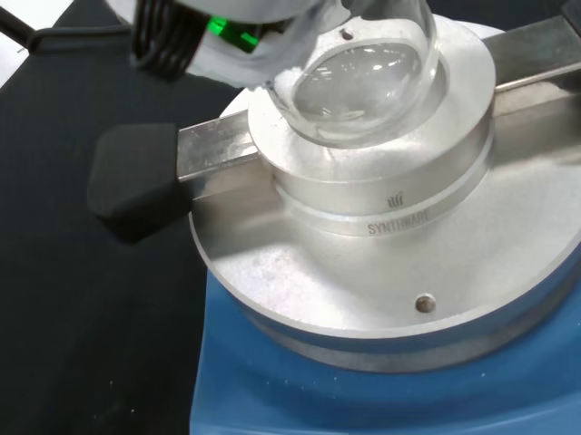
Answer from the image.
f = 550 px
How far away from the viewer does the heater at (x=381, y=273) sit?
6 in.
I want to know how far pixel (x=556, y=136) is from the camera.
7 in.
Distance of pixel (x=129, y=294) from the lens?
12 in.
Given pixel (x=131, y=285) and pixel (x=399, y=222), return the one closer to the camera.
Pixel (x=399, y=222).
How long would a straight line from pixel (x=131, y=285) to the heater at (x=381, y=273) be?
7 in.
